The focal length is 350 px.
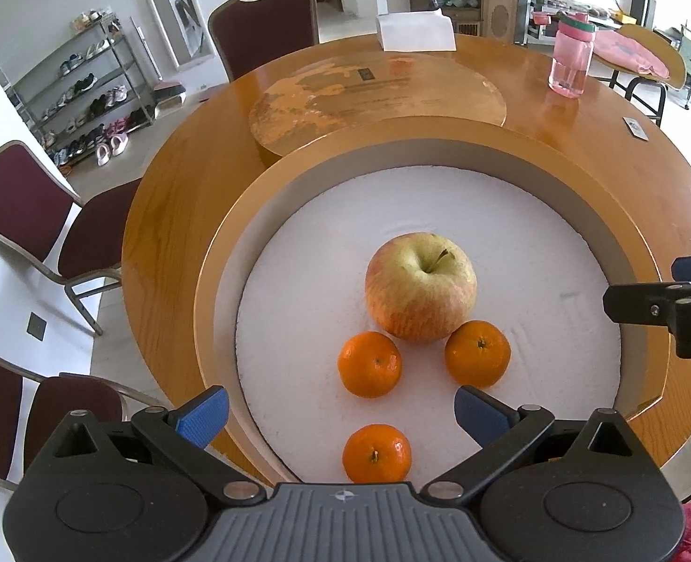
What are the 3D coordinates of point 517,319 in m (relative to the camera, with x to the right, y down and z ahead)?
(0.144, 0.030, 0.266)

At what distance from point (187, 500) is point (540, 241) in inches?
13.56

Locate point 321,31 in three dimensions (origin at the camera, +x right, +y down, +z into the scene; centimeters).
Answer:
(-25.3, -260.9, 295.8)

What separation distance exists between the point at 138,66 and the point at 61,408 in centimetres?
264.8

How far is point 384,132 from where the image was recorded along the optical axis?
1.111ft

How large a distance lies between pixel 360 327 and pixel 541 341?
15.1 cm

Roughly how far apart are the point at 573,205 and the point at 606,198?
1.78 inches

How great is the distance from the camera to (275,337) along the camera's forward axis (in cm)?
28.5

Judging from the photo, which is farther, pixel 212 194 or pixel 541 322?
pixel 212 194

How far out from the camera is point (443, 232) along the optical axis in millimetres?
322

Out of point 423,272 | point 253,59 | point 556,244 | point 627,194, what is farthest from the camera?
point 253,59

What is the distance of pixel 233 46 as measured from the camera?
1028 millimetres

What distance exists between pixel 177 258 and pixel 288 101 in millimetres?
273

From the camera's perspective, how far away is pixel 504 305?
0.274 meters

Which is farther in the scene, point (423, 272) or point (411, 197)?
point (411, 197)

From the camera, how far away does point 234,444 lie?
25.1 cm

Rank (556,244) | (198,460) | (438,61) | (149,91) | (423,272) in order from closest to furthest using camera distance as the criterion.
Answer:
1. (198,460)
2. (423,272)
3. (556,244)
4. (438,61)
5. (149,91)

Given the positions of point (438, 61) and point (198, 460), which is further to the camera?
point (438, 61)

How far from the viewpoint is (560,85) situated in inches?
19.11

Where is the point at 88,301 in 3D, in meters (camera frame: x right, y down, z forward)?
(-1.156, 0.071, 1.258)

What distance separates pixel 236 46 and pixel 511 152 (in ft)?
3.850

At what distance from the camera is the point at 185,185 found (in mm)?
453

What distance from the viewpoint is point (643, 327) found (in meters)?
0.205
